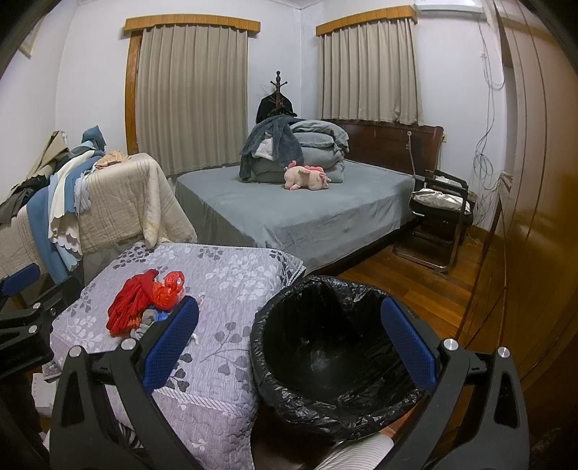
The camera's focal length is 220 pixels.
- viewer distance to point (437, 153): 181.3 cm
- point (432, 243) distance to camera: 166.0 cm
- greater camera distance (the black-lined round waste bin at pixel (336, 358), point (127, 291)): the black-lined round waste bin at pixel (336, 358)
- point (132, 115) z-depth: 179.8 cm
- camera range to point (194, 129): 233.7 cm
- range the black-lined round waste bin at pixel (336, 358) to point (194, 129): 279.4 cm
